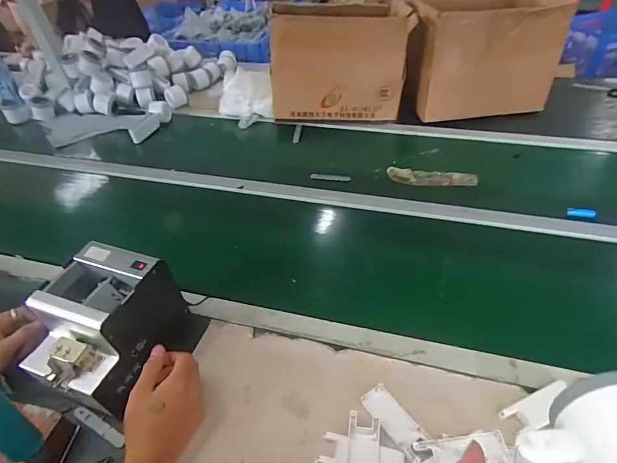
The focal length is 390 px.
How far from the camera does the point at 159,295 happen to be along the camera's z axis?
21.70 inches

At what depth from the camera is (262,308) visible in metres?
0.645

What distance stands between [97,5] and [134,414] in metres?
1.867

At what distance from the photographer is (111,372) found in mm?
495

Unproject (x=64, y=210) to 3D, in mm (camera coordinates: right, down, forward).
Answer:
(-796, -62, 1324)

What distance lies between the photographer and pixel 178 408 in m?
0.458

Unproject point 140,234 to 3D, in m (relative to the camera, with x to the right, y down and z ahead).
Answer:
(-0.576, 0.017, 1.375)

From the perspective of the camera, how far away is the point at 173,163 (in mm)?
1205

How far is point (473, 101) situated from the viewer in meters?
1.213

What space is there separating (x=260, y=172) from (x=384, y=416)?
69.9cm

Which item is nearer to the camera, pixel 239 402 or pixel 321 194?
pixel 239 402

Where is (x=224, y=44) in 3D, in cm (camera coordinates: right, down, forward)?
(-32.4, -71.6, 161.8)

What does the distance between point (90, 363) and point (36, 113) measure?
3.634 ft

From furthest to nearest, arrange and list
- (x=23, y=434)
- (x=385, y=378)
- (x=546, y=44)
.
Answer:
(x=546, y=44), (x=385, y=378), (x=23, y=434)

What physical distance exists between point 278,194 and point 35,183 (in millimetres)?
866

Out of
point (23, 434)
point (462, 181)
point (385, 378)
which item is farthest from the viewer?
point (462, 181)

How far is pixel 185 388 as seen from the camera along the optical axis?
0.474m

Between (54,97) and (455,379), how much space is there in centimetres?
145.5

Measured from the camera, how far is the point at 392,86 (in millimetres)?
1043

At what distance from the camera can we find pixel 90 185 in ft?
4.046

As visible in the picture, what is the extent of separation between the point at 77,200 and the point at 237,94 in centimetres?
61.2

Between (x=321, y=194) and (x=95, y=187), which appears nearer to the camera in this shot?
(x=321, y=194)

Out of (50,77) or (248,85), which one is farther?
(50,77)
